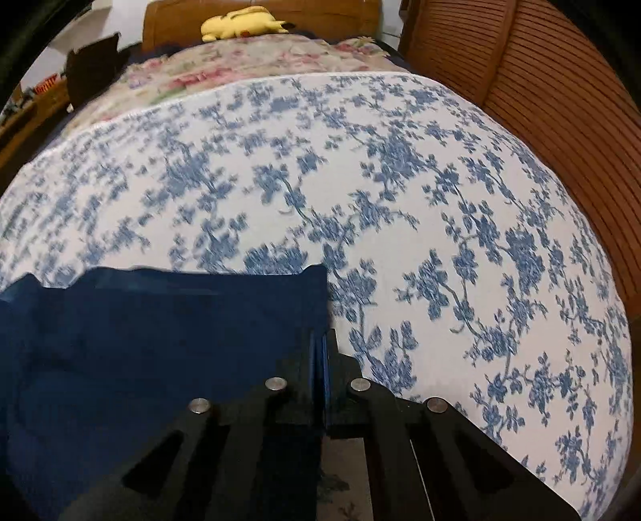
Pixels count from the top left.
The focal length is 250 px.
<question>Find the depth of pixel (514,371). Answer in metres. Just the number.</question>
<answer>0.112</answer>
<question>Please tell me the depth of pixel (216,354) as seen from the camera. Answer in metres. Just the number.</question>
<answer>0.119</answer>
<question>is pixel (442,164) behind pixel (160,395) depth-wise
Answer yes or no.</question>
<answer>Yes.</answer>
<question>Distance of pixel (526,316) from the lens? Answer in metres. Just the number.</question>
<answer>0.128</answer>
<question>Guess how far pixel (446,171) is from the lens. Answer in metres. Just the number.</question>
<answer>0.191</answer>
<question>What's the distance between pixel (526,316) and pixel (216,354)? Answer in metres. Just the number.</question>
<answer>0.196</answer>
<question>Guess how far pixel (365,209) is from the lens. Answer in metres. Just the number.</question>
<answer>0.172</answer>
